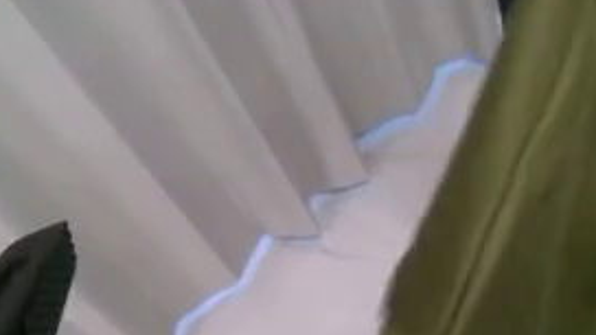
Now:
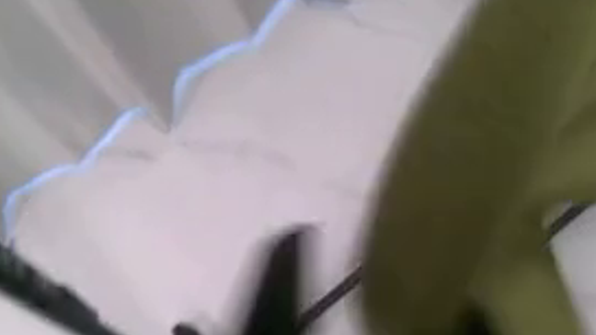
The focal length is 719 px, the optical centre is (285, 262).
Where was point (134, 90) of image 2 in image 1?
out of view
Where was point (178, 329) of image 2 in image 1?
out of view
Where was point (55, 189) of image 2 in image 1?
out of view
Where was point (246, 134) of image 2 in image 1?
out of view
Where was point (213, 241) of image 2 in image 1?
out of view
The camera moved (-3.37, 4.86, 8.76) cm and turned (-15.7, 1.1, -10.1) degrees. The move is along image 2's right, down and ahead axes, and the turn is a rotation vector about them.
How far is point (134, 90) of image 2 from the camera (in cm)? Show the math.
Match in image 1: out of view, so can't triangulate
Estimated depth ≈ 132.6 cm
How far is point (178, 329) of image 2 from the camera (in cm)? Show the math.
Match in image 1: out of view, so can't triangulate
Estimated depth ≈ 115.7 cm
